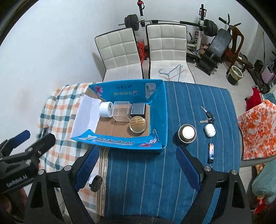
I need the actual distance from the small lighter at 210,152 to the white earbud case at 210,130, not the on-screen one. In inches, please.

3.4 in

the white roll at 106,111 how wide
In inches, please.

2.2 in

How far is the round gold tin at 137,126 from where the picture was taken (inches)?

14.9 in

